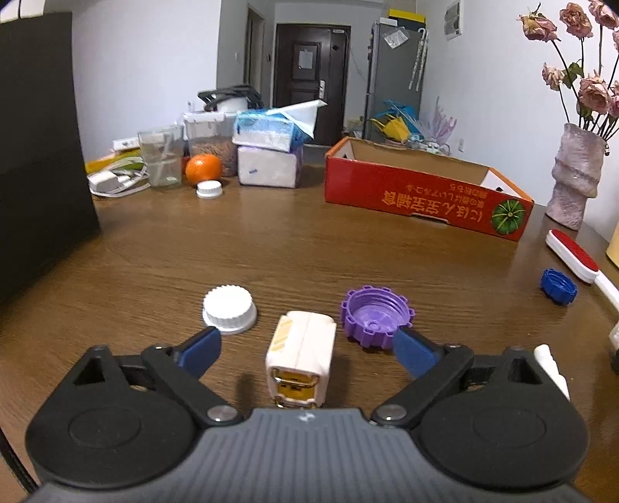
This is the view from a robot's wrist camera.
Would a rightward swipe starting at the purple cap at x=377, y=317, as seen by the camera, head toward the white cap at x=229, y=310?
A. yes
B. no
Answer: B.
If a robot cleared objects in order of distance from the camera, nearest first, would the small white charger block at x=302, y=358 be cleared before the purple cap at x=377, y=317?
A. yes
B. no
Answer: A.
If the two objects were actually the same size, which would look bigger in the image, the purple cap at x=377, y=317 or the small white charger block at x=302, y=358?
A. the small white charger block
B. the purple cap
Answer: A.
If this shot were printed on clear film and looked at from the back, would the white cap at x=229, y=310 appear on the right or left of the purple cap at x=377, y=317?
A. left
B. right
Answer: B.
